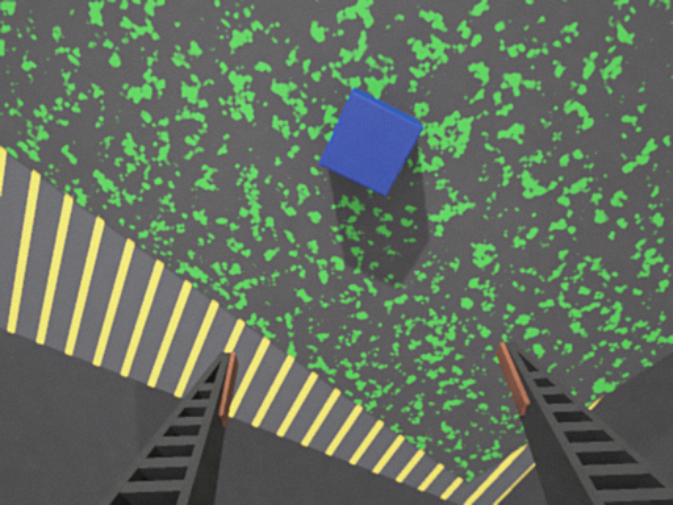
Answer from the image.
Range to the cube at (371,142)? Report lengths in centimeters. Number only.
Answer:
20.1
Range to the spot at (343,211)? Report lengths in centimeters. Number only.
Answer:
25.5
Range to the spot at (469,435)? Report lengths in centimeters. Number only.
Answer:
32.4
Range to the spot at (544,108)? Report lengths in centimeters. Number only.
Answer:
22.5
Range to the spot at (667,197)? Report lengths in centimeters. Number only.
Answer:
24.1
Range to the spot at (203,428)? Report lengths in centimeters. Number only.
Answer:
11.6
